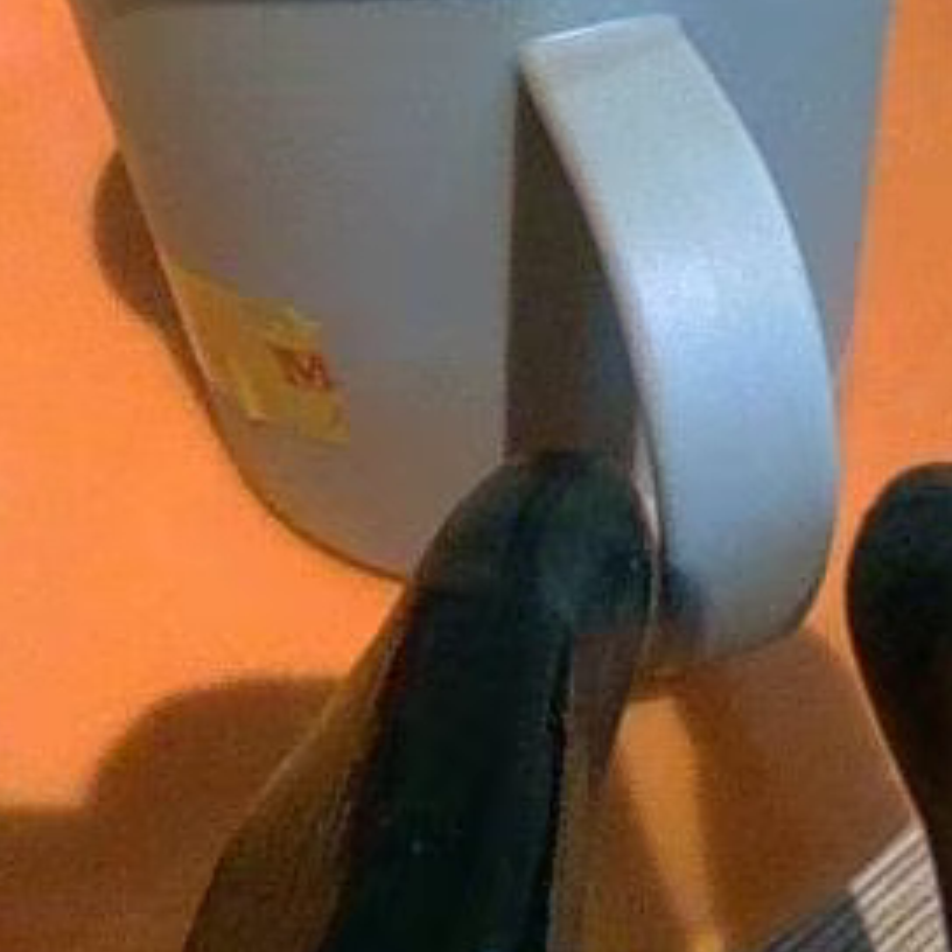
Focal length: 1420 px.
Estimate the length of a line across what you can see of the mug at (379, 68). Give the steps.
Actual size ≈ 7.1 cm
Opposite edges: (80, 24), (869, 140)
Apparent size = √((869 - 80)² + (140 - 24)²) = 797 px
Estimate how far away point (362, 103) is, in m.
0.10
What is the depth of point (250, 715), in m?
0.14
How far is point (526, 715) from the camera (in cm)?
7.1
